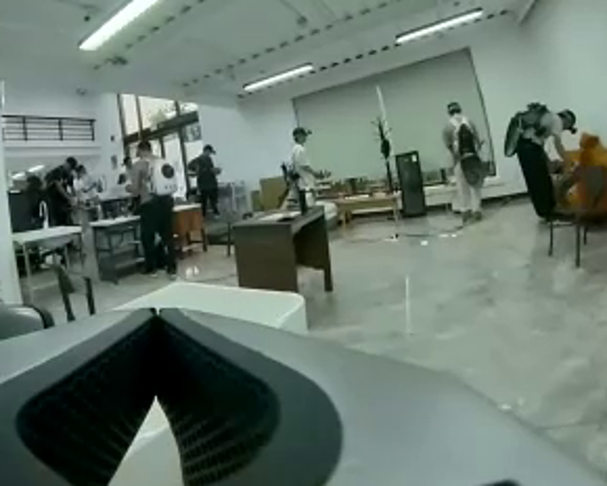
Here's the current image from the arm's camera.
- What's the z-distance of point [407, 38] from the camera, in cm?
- 387.3 centimetres
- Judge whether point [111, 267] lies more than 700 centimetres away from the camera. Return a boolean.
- False
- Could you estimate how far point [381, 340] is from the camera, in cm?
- 214.1 centimetres
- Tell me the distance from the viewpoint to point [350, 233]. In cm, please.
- 502.9 centimetres
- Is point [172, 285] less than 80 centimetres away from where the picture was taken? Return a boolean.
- False
